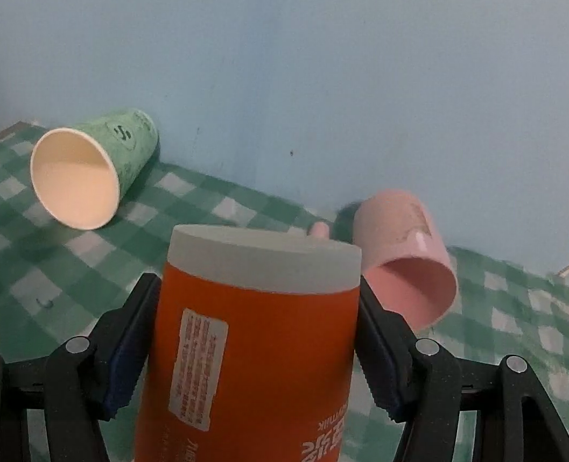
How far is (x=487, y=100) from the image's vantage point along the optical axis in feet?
0.79

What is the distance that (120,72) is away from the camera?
0.30 m

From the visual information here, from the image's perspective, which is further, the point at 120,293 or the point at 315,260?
the point at 120,293

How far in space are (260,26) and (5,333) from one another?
31.3cm

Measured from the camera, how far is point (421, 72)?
0.24 m

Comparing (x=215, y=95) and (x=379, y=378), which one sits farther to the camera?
(x=215, y=95)

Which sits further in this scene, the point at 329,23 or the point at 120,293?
the point at 329,23

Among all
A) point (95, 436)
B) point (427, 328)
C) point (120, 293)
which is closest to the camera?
point (95, 436)

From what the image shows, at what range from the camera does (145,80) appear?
1.003 feet

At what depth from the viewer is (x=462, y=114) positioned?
0.839ft

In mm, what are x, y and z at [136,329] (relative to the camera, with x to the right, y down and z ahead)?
(-41, 29, 84)

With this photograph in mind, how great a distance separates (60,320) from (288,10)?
0.30 meters

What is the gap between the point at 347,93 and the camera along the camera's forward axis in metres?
0.27

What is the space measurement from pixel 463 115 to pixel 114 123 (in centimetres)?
30.9

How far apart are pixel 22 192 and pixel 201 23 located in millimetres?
242

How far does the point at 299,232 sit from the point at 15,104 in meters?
0.48

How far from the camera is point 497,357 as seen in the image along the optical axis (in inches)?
8.49

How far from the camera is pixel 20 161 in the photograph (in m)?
0.28

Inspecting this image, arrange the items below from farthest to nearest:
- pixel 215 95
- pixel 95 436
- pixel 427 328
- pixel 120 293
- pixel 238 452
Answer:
pixel 215 95, pixel 427 328, pixel 120 293, pixel 238 452, pixel 95 436

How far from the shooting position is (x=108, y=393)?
6.3cm

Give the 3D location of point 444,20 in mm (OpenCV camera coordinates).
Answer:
(140, -169, 213)

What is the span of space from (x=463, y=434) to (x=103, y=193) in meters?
0.33

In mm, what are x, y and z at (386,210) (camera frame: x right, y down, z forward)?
(75, -14, 235)
